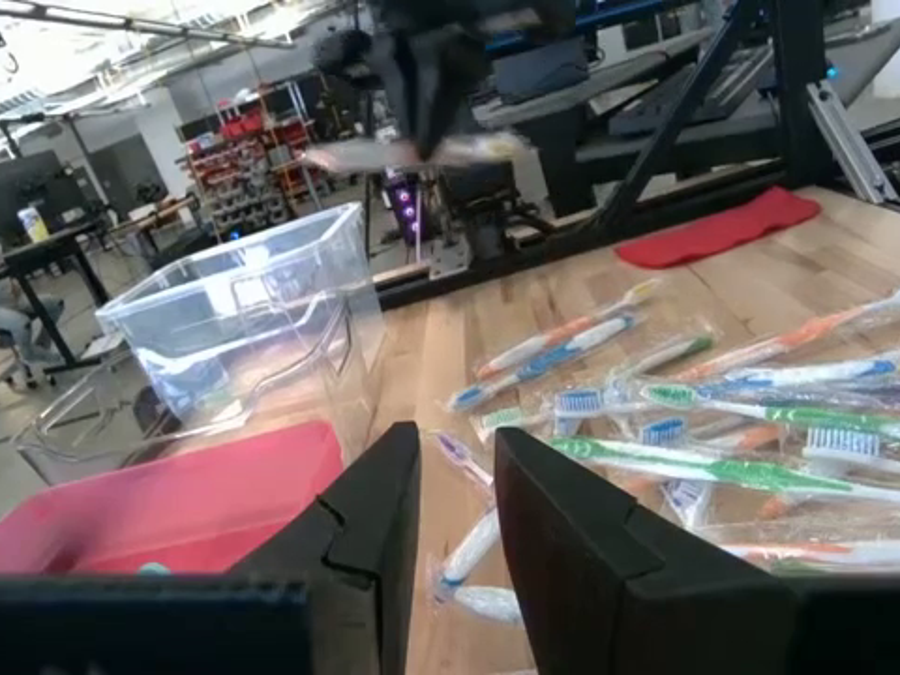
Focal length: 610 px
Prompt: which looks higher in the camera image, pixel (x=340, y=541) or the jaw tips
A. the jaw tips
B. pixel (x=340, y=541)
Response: A.

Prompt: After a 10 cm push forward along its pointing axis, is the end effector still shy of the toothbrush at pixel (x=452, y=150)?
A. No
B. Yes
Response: B.

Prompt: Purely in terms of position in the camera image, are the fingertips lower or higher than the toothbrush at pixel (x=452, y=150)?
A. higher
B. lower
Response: B.

